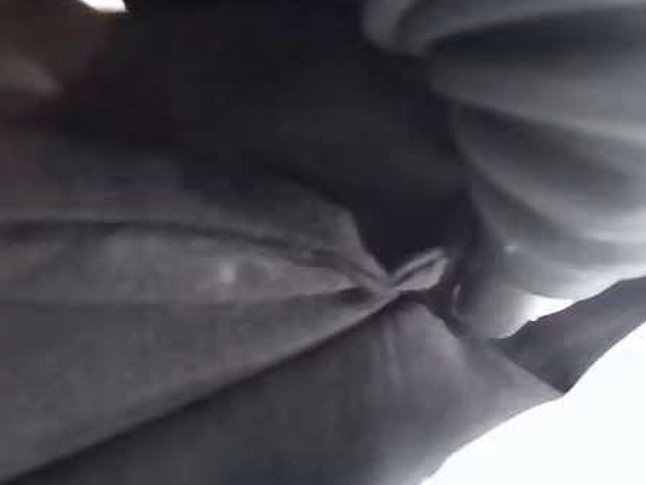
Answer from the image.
[request] which of the spot at column 279, row 101 and the spot at column 596, row 147 does the camera see from farther away
[reply] the spot at column 279, row 101
[request] Find the distance between the spot at column 469, row 327 and the camera.
[reply] approx. 0.097 metres
[request] How far off is the spot at column 310, row 62 from the spot at column 279, row 101?
[reply] approx. 0.009 metres
[request] Find the distance between the spot at column 62, row 65 and the spot at column 305, row 124.
[reply] approx. 0.047 metres
